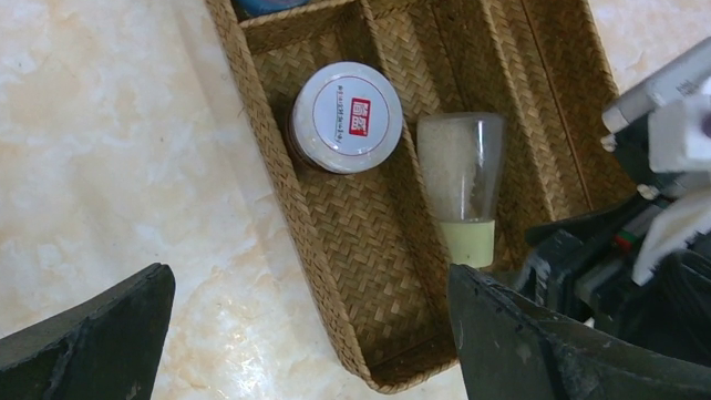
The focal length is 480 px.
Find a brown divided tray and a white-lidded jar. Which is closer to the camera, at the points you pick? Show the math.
Brown divided tray: at (474, 33), depth ≈ 34.4 cm
White-lidded jar: at (347, 120), depth ≈ 26.8 cm
Depths: 26.8 < 34.4
Closer: white-lidded jar
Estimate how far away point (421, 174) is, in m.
0.318
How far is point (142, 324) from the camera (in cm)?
12.2
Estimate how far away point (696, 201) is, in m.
0.159
